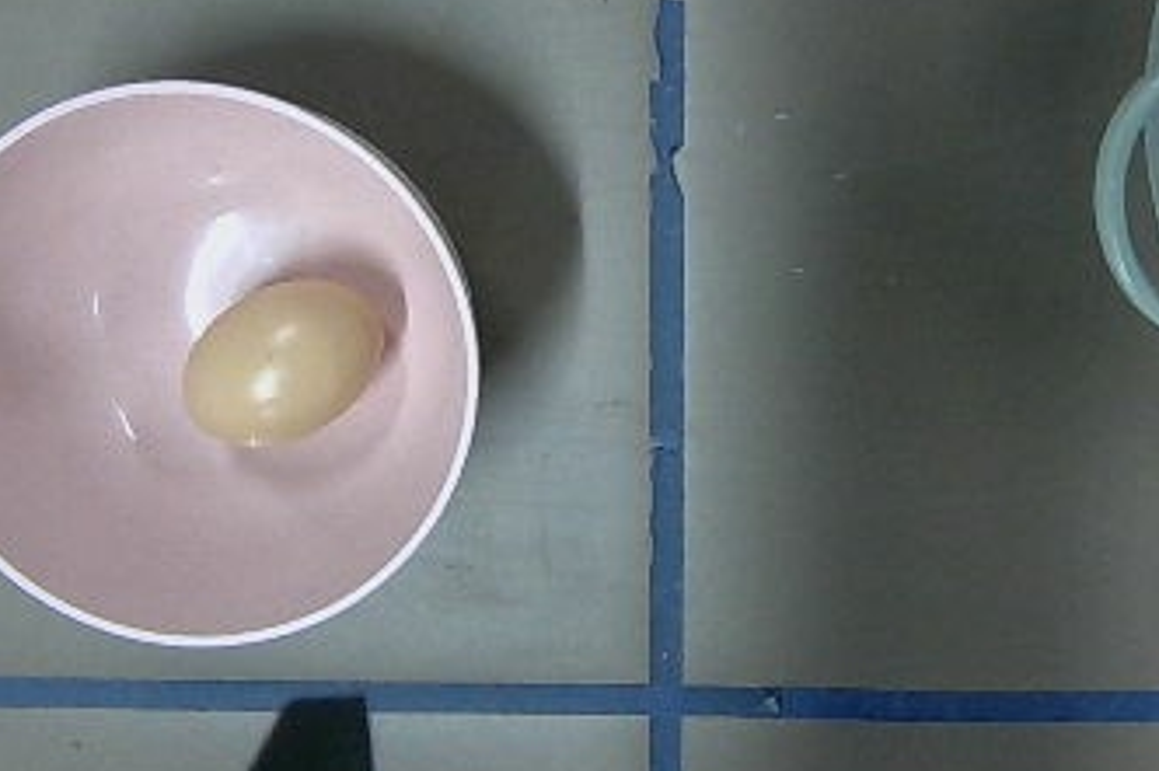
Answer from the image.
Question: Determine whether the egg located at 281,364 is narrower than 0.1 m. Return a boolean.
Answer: true

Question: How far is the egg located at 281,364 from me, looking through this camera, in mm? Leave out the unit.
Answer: 447

